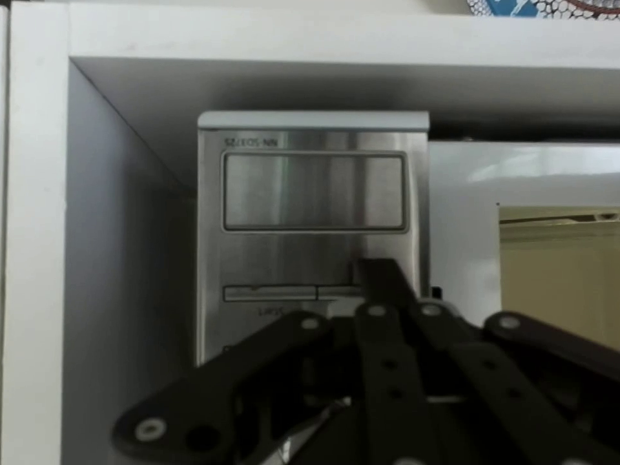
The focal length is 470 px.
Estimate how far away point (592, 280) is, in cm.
51.8
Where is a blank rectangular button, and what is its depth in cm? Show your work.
Pixel: (235, 292)
Edge pixels: (223, 294), (316, 293)
Apparent size = √((316 − 223)² + (294 − 293)²) = 93 px
Physical size ≈ 3.3 cm
Distance from the camera = focal length × physical size ÷ apparent size = 470 × 3.3 ÷ 93 = 16.7 cm
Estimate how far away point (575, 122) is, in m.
0.241
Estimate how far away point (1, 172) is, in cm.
15.8
